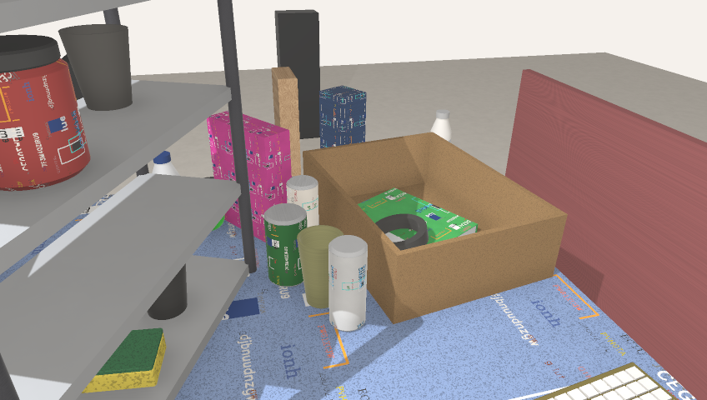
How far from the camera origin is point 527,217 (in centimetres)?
86.7

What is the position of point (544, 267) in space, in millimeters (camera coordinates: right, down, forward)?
(312, 111, 829)

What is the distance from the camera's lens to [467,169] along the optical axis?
1.00m

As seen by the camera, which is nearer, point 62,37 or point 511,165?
point 62,37

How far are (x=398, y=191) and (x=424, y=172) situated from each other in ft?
0.35

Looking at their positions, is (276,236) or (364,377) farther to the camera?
(276,236)

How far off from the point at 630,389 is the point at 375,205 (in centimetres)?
53.9

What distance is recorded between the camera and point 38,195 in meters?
0.41

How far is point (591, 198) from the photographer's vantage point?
3.437ft

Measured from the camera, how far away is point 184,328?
0.70 m

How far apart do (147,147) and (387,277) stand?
14.74 inches

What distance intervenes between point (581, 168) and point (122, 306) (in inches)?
36.14

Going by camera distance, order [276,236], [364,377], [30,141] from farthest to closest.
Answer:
[276,236]
[364,377]
[30,141]

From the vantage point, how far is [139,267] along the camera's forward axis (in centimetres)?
57.6

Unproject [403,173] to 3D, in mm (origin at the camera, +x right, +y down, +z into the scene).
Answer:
(109, -58, 1122)

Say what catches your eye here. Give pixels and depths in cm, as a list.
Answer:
- cup (316,262): 72.1 cm
- can (348,282): 68.1 cm

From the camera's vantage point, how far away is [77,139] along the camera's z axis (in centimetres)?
43.5

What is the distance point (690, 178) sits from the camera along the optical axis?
2.687 feet
